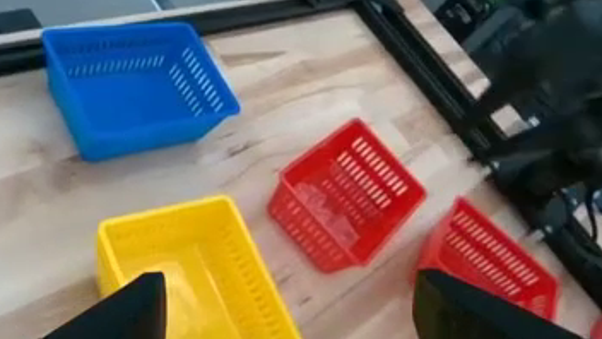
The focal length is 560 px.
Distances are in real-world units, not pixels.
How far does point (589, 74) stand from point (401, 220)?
0.814 ft

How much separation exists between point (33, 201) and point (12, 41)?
0.159m

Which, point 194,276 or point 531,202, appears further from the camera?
point 531,202

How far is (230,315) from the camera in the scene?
0.444 m

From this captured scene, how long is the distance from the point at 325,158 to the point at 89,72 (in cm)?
25.3

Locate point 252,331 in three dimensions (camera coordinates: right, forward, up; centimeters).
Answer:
(-3.9, 42.8, -12.7)

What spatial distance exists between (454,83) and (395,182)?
33.3 centimetres

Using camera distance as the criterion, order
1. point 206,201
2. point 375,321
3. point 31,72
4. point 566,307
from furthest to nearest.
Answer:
point 566,307 → point 375,321 → point 31,72 → point 206,201

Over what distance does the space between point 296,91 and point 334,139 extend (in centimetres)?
12.6

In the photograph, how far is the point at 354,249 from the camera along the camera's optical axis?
1.852ft

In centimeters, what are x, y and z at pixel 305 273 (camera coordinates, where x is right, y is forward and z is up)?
(0.3, 53.0, -9.9)

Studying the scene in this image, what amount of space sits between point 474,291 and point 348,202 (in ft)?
1.652

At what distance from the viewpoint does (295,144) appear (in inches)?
24.59

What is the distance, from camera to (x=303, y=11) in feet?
2.521

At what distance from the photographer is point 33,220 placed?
410 millimetres

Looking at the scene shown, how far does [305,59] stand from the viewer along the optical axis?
2.379ft

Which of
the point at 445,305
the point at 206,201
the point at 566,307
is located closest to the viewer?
the point at 445,305

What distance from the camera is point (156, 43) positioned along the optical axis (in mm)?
541

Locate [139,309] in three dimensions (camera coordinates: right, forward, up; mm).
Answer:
(-25, 84, -22)

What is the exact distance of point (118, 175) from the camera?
1.559 feet

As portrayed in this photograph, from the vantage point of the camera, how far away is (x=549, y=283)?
64.4 centimetres

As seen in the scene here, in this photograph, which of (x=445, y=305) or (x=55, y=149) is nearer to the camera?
(x=445, y=305)
